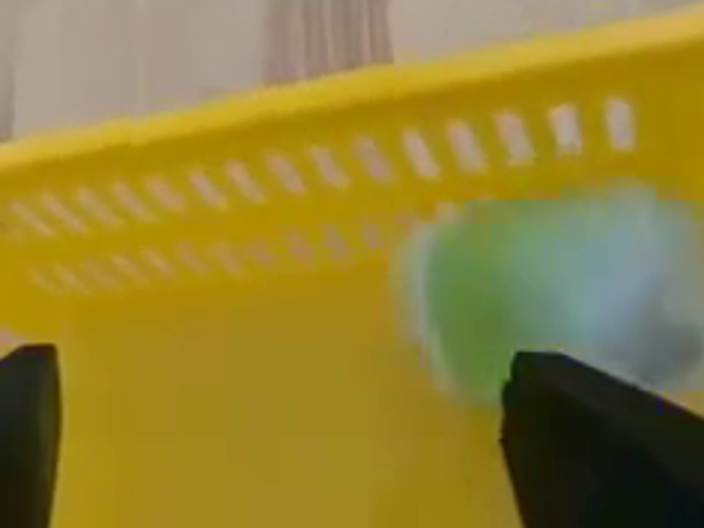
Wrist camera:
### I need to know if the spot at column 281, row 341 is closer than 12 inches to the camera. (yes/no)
Yes

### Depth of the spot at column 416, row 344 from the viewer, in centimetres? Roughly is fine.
18 centimetres

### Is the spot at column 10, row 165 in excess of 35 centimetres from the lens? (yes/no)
No

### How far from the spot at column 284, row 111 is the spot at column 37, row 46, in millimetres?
119 millimetres

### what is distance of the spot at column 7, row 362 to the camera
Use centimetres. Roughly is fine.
9 centimetres

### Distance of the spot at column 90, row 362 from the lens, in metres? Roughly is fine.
0.19 metres

